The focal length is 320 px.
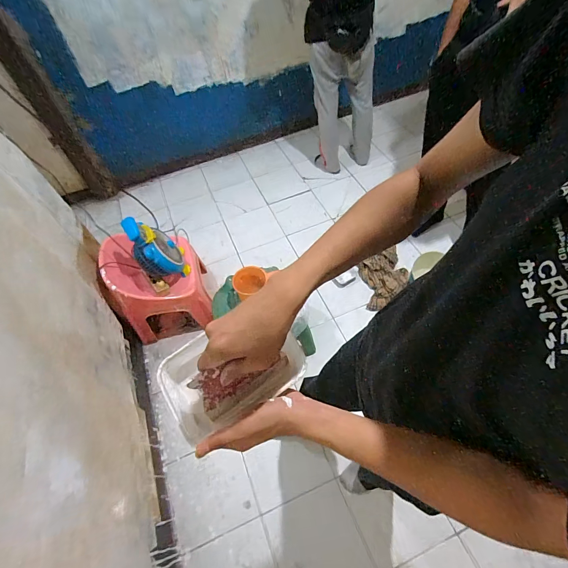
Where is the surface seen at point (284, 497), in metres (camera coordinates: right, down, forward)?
(0.001, 0.750, 1.136)

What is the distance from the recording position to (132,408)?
1.188 meters

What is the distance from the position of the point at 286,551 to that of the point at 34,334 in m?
1.033

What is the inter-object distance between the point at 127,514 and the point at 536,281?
3.734ft

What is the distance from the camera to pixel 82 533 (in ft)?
2.377

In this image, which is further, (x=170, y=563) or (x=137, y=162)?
(x=137, y=162)

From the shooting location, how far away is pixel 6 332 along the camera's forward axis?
746 millimetres

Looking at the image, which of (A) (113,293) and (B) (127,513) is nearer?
(B) (127,513)

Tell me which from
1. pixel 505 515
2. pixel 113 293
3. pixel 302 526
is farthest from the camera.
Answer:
pixel 113 293

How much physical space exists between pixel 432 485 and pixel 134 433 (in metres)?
1.081

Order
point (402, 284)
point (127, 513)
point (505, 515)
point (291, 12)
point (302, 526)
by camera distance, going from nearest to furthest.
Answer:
point (505, 515) → point (127, 513) → point (302, 526) → point (402, 284) → point (291, 12)

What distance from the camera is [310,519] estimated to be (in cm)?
112.1

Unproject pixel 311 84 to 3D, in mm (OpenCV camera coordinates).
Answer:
(154, -1128, 1831)

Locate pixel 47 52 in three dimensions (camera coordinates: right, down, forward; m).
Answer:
(-1.007, -0.984, 1.378)

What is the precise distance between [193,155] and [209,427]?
2133 mm

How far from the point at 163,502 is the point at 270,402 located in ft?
3.469

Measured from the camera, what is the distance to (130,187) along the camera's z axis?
81.63 inches

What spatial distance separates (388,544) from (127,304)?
49.43 inches

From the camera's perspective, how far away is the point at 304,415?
38.2 centimetres

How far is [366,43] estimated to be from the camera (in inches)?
63.16

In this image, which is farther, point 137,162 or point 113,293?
point 137,162

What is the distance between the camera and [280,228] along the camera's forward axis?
6.303 ft

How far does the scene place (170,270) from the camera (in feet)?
4.382
